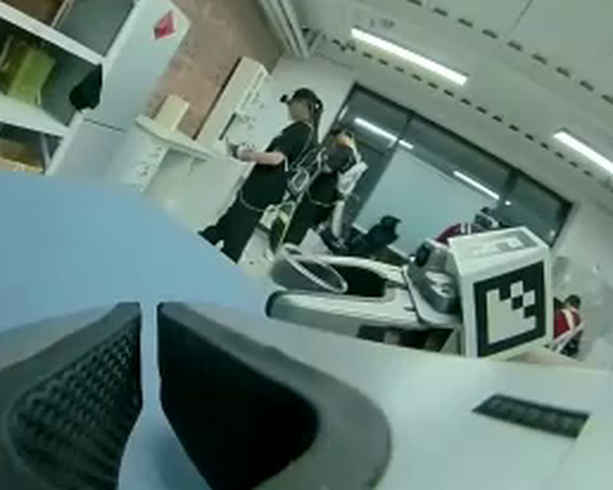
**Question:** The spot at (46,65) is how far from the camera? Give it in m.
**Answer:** Depth: 1.261 m.

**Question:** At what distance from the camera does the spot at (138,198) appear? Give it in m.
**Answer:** Close to 0.742 m.

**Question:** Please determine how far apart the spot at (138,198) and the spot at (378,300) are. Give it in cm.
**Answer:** Roughly 63.8 cm.

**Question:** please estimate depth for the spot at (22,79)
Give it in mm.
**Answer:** Depth: 1195 mm.

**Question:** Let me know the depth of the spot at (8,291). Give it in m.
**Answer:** Its depth is about 0.269 m.

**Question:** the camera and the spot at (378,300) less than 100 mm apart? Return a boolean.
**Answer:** False

